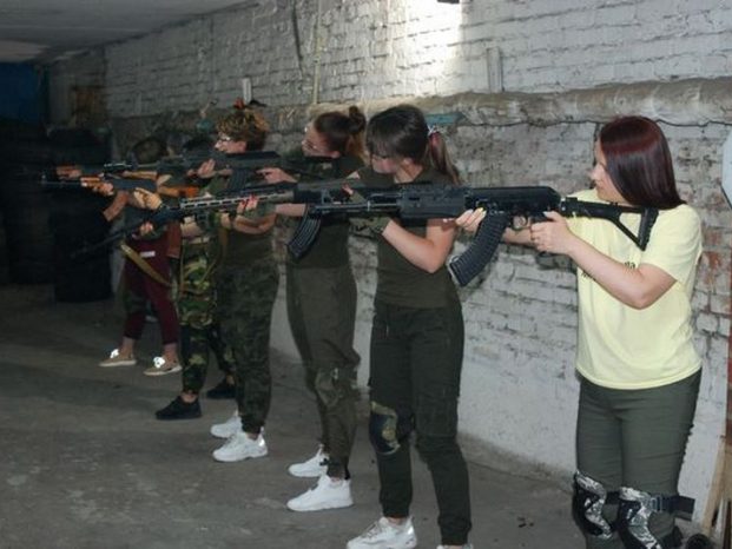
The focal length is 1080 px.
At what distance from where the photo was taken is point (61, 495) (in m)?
5.12

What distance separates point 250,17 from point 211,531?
487cm

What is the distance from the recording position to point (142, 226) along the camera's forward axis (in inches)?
212

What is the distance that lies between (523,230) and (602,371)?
0.51 meters

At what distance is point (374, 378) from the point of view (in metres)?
4.09

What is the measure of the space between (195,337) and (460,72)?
208 cm

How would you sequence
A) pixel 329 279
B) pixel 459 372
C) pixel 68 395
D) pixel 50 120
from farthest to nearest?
pixel 50 120 > pixel 68 395 > pixel 329 279 > pixel 459 372

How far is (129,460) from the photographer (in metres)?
5.67

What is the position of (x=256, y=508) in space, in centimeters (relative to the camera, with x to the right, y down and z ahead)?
(-50, 106, 491)

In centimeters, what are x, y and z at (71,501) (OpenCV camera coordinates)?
(-137, 105, 503)

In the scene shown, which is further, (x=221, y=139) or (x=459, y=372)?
(x=221, y=139)

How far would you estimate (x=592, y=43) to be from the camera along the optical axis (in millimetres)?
4822

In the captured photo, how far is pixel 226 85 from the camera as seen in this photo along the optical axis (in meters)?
8.85

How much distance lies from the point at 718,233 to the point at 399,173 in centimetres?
131

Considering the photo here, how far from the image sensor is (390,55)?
6.49 m

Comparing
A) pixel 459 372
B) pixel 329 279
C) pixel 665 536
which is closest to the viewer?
pixel 665 536

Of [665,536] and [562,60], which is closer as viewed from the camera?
[665,536]

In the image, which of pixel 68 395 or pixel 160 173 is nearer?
pixel 160 173

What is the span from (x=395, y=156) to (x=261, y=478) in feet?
6.95

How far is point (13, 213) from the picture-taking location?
11.7 metres

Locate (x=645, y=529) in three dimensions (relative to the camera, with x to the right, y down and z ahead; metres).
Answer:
(0.82, 0.75, 3.17)

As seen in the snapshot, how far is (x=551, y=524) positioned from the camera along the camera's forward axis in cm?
466

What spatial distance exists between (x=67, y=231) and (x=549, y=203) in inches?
318
